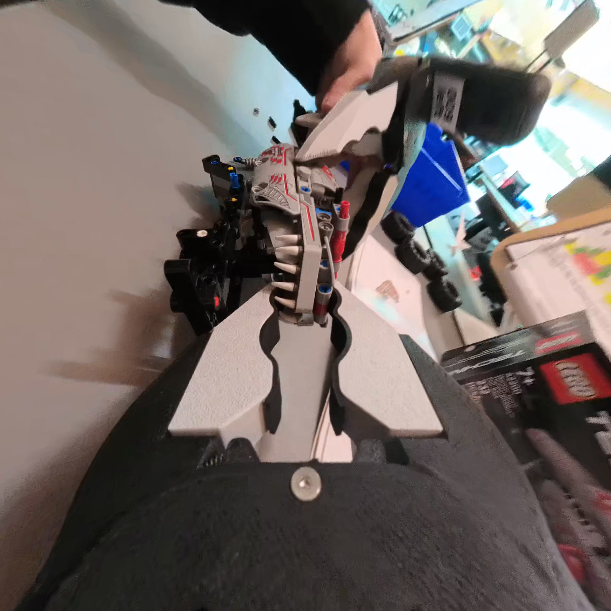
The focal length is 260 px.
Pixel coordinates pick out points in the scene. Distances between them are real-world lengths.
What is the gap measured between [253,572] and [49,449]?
0.114m

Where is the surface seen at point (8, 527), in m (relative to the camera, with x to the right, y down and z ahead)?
(-0.103, 0.077, 0.089)

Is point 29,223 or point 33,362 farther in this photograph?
point 29,223

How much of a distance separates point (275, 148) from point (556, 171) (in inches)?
250.59

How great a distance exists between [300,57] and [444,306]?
35.8cm

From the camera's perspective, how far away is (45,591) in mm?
41

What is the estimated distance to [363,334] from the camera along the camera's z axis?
9.3 cm

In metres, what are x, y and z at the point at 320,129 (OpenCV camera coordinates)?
(0.009, -0.106, 0.155)

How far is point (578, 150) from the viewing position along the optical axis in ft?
14.215

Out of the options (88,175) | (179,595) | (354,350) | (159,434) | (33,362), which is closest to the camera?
(179,595)

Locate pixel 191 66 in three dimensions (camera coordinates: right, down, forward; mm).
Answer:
(-136, -285, 306)

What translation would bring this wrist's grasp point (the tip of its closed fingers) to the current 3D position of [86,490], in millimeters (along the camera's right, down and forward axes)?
(-45, 52, -101)

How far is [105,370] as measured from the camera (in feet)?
0.408

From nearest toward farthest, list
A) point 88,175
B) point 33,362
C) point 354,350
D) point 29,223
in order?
point 354,350, point 33,362, point 29,223, point 88,175

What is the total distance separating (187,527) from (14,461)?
105 mm

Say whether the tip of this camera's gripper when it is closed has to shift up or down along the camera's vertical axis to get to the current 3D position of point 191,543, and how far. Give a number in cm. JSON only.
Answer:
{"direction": "down", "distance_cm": 5.4}

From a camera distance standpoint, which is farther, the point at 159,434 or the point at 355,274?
the point at 355,274

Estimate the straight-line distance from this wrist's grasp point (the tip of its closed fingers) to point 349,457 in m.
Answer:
0.127

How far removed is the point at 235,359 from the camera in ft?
0.270

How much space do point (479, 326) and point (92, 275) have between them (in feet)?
1.783

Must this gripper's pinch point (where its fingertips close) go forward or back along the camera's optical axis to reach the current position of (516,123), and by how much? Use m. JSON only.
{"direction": "forward", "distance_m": 0.028}

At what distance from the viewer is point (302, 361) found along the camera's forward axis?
0.646 feet

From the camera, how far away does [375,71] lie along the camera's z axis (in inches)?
6.65

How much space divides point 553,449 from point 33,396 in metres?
0.304

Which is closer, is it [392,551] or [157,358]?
[392,551]

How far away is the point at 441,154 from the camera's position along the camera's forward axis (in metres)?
0.571

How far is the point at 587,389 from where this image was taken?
176mm
